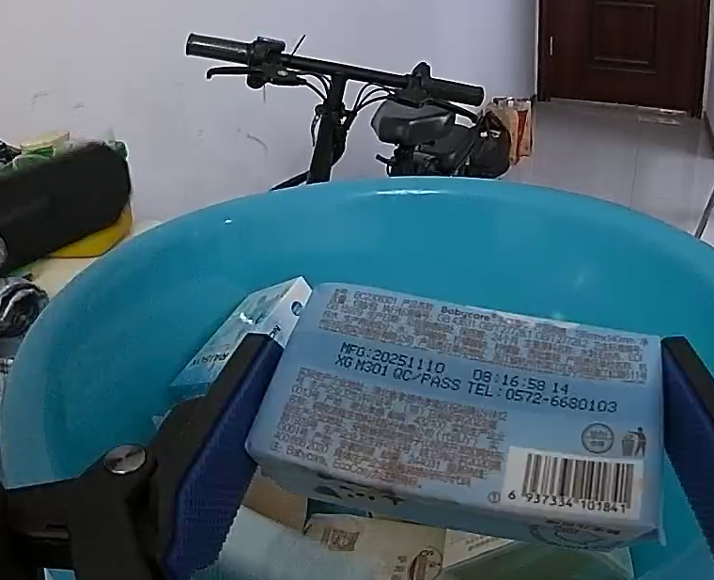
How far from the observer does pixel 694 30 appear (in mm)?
3038

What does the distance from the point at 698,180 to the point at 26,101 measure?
288.5cm

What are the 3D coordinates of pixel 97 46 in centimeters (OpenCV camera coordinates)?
(-46.2, -38.7, 85.7)

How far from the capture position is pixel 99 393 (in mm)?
258

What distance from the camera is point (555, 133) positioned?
330.2 cm

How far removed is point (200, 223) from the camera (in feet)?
1.156

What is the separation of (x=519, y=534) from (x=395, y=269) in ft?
0.952

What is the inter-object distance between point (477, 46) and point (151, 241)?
2.577 m

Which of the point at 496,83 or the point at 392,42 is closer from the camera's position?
the point at 392,42

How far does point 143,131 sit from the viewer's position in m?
1.010

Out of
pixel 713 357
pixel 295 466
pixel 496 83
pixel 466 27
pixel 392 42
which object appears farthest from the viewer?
pixel 496 83

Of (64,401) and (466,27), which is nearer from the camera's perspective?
(64,401)

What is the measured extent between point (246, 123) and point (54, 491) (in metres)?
1.275

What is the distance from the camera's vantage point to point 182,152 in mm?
1118

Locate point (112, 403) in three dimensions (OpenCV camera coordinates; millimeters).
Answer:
(-122, 59, 265)

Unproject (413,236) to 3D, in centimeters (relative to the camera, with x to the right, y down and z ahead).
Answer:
(3.7, -3.5, 38.0)

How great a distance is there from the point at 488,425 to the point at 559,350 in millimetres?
21

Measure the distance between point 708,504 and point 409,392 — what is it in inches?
2.21

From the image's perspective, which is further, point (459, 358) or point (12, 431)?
point (12, 431)

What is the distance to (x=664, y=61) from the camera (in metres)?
3.254

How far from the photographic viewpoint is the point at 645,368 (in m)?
0.100

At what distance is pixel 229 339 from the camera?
1.045 feet

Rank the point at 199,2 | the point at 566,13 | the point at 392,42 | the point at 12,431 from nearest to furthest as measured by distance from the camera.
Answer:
the point at 12,431
the point at 199,2
the point at 392,42
the point at 566,13
